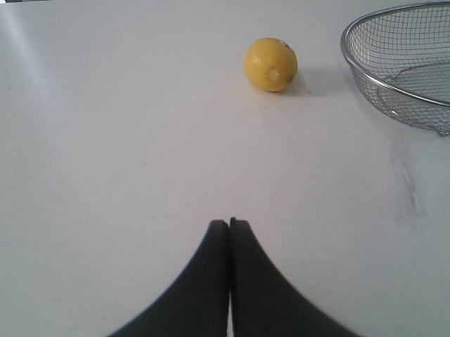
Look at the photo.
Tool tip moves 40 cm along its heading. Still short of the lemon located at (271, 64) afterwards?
no
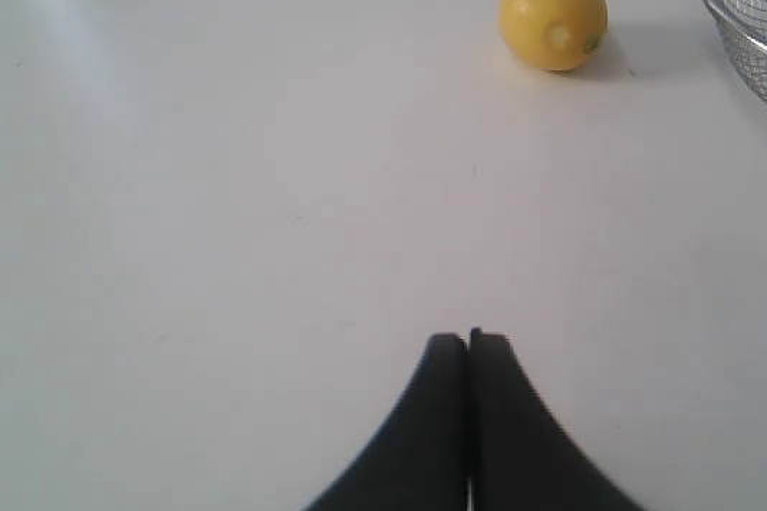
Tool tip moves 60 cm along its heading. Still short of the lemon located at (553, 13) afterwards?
no
